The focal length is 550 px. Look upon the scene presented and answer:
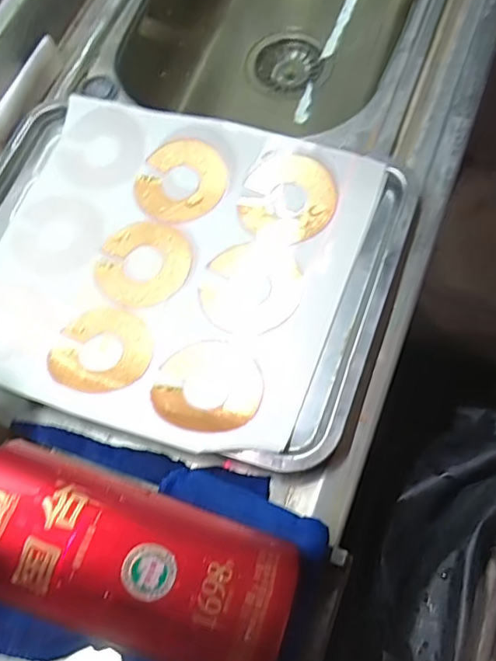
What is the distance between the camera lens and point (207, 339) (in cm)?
44.7

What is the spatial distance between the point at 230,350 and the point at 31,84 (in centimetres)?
35.5

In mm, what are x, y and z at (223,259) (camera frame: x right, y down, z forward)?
(-21, -58, 480)

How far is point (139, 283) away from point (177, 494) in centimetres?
19.6

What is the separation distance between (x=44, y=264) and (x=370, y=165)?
0.969 ft

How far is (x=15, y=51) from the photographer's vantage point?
0.610 metres

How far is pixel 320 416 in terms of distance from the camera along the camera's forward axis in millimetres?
400

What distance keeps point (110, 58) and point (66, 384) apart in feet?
1.215

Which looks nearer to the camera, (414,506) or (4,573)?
(4,573)

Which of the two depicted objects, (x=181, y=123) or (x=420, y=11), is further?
(x=420, y=11)

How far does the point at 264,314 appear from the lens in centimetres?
45.8

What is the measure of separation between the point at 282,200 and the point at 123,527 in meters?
0.320

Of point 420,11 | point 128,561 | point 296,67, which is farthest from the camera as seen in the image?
point 296,67

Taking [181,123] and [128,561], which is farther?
[181,123]

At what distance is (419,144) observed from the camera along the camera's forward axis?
1.677 feet

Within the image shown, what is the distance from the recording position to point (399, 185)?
1.562 feet

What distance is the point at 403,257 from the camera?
1.450ft

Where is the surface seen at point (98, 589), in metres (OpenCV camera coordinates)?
(-0.073, 0.126, 0.255)

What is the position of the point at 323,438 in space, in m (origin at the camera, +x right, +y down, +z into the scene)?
(0.053, 0.077, 0.382)

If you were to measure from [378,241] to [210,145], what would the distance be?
17.9 centimetres

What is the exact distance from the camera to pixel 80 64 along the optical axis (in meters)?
0.602

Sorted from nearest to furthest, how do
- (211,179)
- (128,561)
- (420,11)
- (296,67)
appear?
(128,561) < (211,179) < (420,11) < (296,67)

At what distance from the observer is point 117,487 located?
29.9 cm
